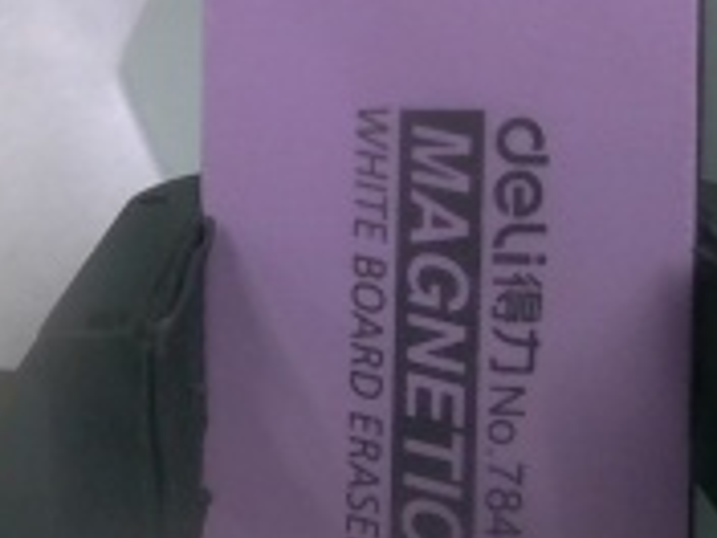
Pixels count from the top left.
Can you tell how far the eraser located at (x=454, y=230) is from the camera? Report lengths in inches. 3.3
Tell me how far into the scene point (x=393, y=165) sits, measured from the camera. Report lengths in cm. 8.4
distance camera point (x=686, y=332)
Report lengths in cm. 8.2
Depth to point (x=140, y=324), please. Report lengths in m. 0.071
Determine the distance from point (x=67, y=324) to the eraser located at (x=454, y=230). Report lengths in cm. 3.6
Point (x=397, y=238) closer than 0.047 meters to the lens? No
